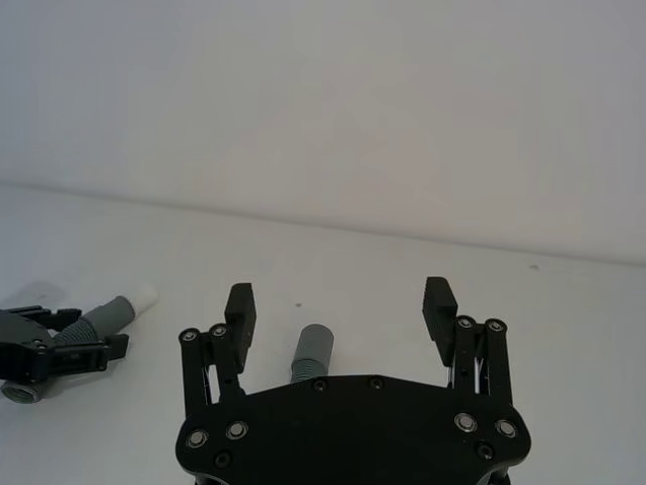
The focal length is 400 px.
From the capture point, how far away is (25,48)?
48.2 centimetres

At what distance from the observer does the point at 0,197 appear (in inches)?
22.16

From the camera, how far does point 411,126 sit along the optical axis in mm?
439

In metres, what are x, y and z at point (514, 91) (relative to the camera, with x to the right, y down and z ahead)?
(0.192, -0.151, 0.395)

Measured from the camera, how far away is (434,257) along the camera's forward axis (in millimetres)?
490

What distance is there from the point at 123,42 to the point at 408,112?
1.093 feet

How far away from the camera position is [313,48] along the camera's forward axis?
0.413 m

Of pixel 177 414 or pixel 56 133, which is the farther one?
pixel 56 133

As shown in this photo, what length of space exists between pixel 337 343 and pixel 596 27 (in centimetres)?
36.7

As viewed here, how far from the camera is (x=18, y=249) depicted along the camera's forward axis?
1.516 ft

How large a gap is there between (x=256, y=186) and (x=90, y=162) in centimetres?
24.1

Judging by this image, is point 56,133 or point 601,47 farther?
point 56,133

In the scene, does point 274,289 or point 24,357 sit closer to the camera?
point 24,357

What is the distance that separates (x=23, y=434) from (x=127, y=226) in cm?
27.9

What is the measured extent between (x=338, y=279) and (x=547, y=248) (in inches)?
10.29

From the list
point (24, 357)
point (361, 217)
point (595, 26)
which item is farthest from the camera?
point (361, 217)

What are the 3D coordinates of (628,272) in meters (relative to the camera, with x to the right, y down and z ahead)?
(0.357, 0.035, 0.460)

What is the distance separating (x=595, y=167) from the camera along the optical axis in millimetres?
417

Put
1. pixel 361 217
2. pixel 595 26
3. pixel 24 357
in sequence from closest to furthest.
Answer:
pixel 24 357
pixel 595 26
pixel 361 217

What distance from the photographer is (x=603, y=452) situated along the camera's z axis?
27.5 centimetres

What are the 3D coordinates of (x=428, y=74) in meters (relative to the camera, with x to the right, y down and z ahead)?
(0.108, -0.171, 0.404)

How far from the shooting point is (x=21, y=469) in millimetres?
265

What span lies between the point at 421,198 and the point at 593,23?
0.752 feet
